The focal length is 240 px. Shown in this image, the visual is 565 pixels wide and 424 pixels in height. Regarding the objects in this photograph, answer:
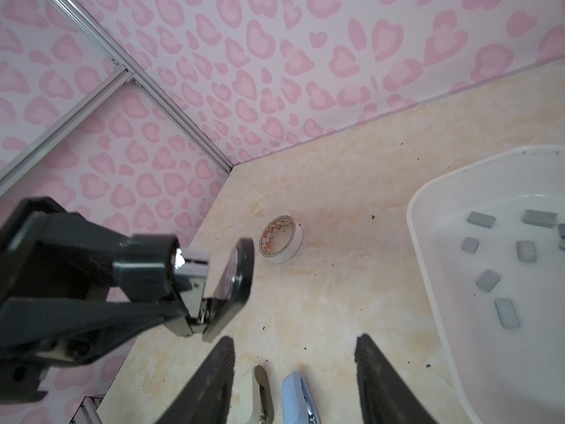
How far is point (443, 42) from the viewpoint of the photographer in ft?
1.321

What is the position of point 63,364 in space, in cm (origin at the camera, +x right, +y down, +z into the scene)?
(-12.7, 8.3, 14.4)

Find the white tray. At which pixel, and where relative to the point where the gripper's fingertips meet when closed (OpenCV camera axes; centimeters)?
(418,235), offset (15.0, -2.6, 16.5)

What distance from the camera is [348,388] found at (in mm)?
272

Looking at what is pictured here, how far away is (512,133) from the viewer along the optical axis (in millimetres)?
317

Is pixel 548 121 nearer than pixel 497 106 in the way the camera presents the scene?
Yes

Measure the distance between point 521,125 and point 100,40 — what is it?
937 millimetres

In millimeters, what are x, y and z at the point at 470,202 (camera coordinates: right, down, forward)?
(235, -10, 286)

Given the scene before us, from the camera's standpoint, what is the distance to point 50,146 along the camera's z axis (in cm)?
56.7

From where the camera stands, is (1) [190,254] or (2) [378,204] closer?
(1) [190,254]

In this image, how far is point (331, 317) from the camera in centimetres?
33.3

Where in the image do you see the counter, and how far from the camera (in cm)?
(341, 293), 34.4 cm

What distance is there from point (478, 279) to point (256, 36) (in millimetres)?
574

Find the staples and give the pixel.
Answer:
(526,251)

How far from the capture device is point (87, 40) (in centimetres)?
65.5

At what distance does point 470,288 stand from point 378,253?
11.6 centimetres

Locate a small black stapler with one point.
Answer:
(235, 279)

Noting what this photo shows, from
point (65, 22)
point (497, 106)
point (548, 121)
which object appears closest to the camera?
point (548, 121)

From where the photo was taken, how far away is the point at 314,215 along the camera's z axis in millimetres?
472

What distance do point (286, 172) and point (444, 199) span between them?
15.61 inches

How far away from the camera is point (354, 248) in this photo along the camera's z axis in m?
0.372
